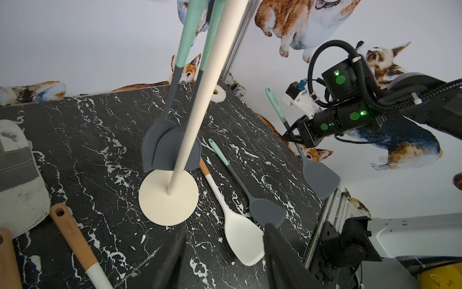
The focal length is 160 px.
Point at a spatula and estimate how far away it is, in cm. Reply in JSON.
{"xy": [267, 212], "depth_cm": 45.1}
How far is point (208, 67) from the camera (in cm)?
17.8
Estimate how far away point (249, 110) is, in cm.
77.6
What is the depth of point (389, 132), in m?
0.53
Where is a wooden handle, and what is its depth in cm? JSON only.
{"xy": [63, 219], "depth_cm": 27.5}
